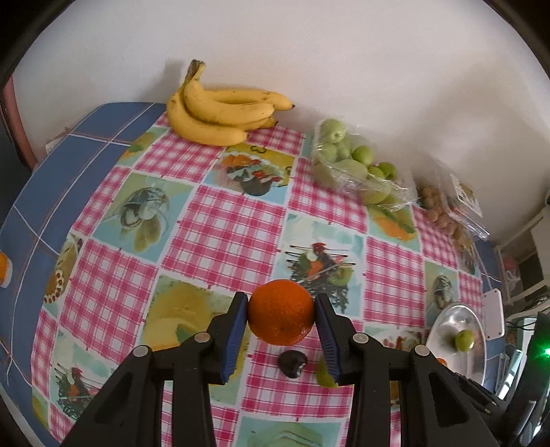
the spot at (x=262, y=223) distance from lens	0.265 metres
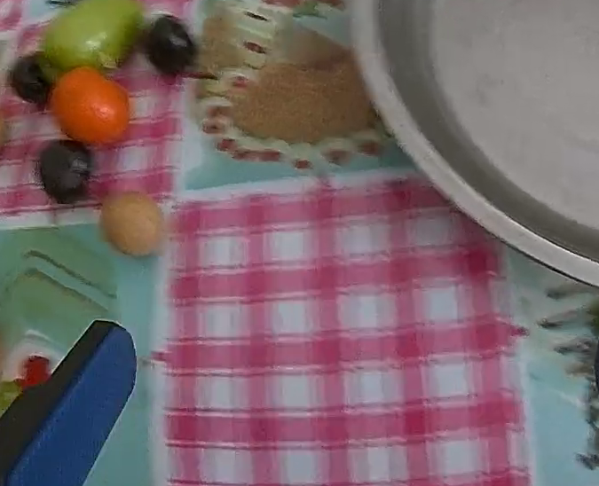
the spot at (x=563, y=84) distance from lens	0.195 metres
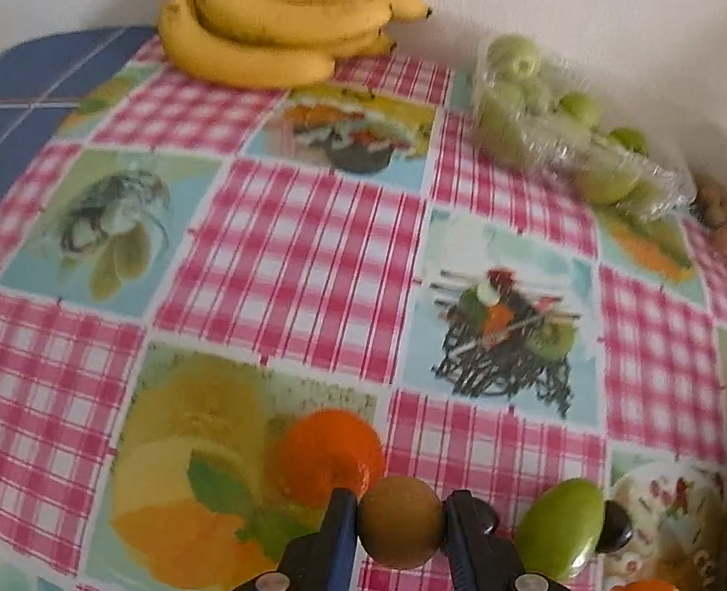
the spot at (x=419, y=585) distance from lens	0.157 metres
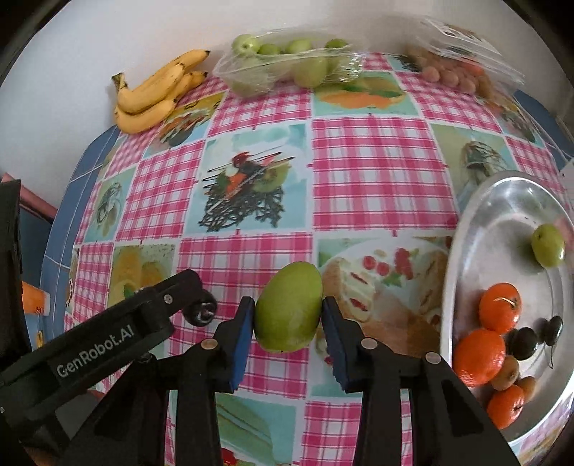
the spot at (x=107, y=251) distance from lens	0.224 metres
